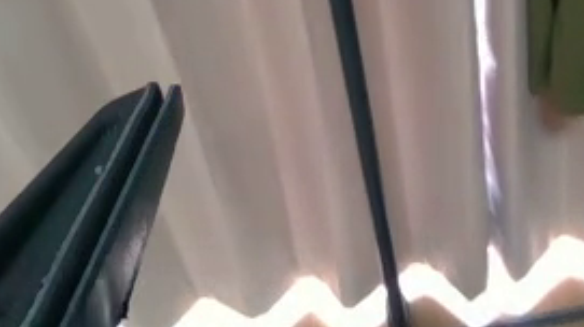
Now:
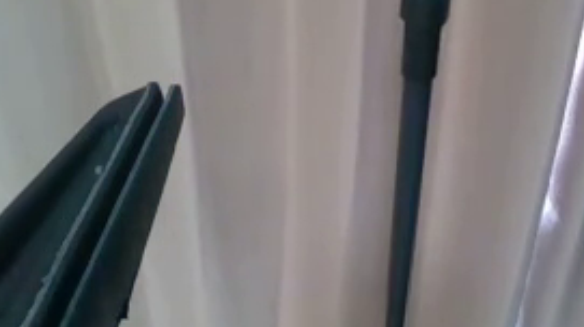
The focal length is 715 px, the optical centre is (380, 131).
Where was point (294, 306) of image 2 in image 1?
[296, 200]
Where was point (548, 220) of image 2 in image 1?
[488, 66]
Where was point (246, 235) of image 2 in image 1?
[238, 142]
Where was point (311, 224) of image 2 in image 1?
[291, 121]
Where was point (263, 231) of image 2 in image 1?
[252, 136]
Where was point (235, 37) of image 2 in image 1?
out of view
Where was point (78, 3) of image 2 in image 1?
out of view
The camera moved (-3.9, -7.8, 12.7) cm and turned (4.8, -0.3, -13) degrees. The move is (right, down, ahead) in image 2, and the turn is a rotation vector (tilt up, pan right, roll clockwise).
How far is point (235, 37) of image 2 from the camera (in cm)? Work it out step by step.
Same point in image 1: out of view, so can't triangulate
Depth ≈ 74.0 cm
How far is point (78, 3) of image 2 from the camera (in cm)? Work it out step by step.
Same point in image 1: out of view, so can't triangulate
Depth ≈ 73.9 cm
